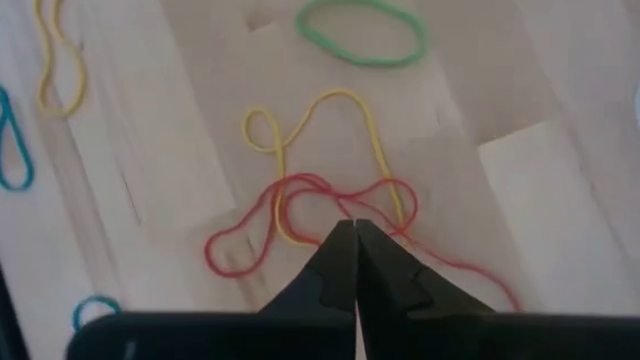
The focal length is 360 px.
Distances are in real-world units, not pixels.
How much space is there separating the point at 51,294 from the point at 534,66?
0.335 metres

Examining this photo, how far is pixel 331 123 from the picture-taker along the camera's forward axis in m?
0.211

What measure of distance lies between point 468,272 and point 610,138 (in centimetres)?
9.9

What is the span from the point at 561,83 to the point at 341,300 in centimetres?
19.2

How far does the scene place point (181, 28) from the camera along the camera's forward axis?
0.744ft

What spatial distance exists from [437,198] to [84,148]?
0.230 m

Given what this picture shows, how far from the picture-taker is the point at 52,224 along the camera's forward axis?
0.247m

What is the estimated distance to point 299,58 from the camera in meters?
0.214

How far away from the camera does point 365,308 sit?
8.6 centimetres

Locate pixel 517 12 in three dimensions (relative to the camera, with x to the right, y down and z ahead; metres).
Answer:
(0.105, -0.089, 0.192)

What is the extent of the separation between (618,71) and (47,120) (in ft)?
1.136

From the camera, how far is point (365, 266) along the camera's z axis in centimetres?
8.2

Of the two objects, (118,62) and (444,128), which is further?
(118,62)

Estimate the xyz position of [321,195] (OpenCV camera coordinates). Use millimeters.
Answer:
(1, 9, 213)

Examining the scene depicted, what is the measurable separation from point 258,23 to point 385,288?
0.194 m

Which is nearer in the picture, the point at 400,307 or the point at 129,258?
the point at 400,307

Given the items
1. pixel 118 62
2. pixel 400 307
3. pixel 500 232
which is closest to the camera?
pixel 400 307

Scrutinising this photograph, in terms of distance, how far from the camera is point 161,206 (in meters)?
0.232

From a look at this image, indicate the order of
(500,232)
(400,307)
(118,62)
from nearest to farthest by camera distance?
1. (400,307)
2. (500,232)
3. (118,62)

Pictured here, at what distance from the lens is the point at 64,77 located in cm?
24.3

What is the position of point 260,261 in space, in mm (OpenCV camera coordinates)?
(-36, 49, 221)

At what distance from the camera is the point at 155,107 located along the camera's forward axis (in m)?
0.231

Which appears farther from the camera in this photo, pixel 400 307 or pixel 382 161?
pixel 382 161
